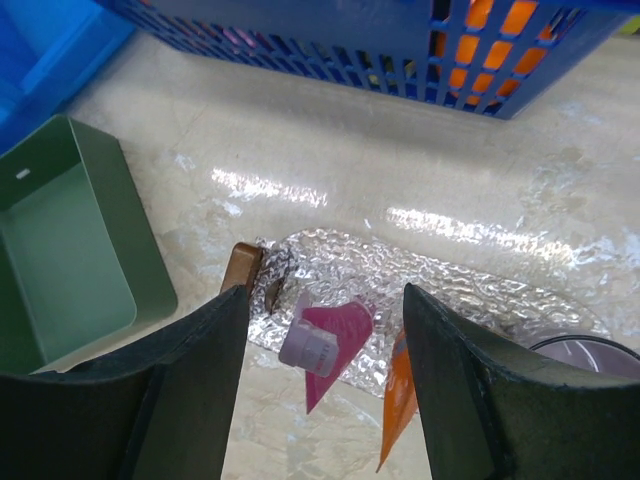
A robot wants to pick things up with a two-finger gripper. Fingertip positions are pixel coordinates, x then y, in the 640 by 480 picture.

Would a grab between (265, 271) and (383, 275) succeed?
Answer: No

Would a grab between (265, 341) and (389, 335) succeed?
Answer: Yes

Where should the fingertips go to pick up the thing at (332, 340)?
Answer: [[277, 434], [364, 283]]

